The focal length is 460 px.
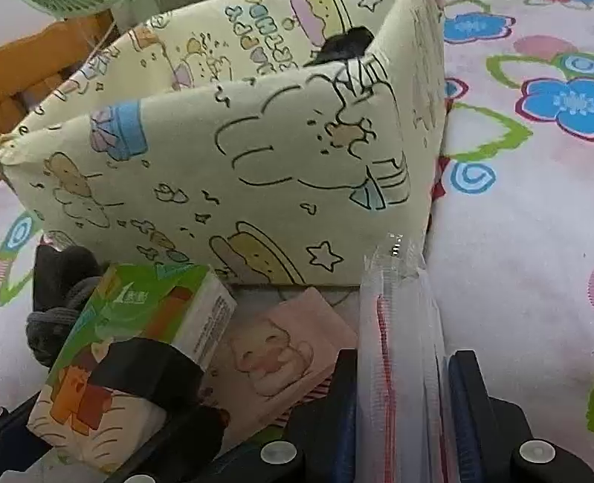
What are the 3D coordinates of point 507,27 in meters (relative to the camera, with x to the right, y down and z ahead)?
(0.182, -0.200, 0.354)

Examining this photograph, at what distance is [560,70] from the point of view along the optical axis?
27.7cm

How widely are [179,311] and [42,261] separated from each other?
0.107 metres

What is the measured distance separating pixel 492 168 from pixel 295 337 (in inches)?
5.31

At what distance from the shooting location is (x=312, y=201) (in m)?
0.156

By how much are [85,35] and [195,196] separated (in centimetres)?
67.9

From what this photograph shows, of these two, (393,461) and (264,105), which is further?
(264,105)

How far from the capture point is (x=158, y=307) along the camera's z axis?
138 millimetres

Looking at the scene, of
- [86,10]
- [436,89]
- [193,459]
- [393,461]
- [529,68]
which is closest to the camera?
[393,461]

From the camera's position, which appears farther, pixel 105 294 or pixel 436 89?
pixel 436 89

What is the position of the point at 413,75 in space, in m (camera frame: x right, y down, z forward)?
(0.040, -0.061, 0.156)

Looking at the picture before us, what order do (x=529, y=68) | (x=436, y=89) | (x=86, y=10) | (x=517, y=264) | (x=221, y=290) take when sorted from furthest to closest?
(x=86, y=10) > (x=529, y=68) > (x=436, y=89) > (x=517, y=264) > (x=221, y=290)

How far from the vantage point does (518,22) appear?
35.9 centimetres

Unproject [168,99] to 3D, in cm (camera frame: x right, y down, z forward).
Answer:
(-4.4, -4.5, 14.1)

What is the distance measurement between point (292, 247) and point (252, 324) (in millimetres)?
37

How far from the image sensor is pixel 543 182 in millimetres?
202

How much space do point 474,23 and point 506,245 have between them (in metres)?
0.298

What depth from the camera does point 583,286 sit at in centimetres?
15.5

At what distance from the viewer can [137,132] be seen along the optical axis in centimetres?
15.2

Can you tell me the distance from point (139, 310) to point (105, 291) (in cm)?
2.4

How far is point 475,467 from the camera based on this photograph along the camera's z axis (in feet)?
0.238

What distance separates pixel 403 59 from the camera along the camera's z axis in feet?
0.455

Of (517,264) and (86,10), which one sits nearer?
(517,264)
